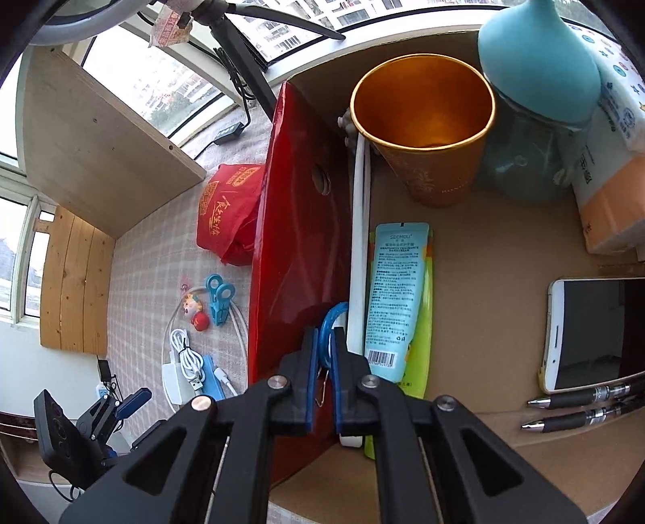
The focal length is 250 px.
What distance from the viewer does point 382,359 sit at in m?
0.127

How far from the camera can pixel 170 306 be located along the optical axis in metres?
0.311

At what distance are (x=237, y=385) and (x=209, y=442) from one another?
7.34 inches

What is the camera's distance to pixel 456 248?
146 millimetres

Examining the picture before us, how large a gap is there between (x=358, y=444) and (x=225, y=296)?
6.88 inches

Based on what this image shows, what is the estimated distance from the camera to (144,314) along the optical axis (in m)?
0.364

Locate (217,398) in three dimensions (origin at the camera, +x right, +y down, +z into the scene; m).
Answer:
(-0.114, 0.141, 0.225)

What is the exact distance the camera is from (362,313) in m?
0.140

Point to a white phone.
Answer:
(585, 335)

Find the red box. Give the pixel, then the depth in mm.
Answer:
(298, 250), 131 mm

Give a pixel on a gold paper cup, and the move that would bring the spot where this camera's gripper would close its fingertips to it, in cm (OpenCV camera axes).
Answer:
(423, 121), offset (6.7, -13.6, 0.7)

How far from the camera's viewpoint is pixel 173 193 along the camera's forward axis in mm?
356

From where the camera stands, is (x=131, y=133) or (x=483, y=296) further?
(x=131, y=133)

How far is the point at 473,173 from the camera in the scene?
0.366 feet

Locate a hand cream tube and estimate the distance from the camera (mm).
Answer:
(393, 298), 141 mm

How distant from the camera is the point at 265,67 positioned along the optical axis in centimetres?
26.6

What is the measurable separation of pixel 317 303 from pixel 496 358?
120 mm

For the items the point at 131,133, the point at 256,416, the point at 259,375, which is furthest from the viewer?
the point at 131,133

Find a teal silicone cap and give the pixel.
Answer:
[540,65]

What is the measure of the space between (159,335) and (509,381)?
0.430 meters

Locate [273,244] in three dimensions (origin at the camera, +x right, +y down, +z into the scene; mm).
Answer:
(-23, -11, 113)

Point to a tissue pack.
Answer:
(613, 181)

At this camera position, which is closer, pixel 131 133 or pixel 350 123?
pixel 350 123
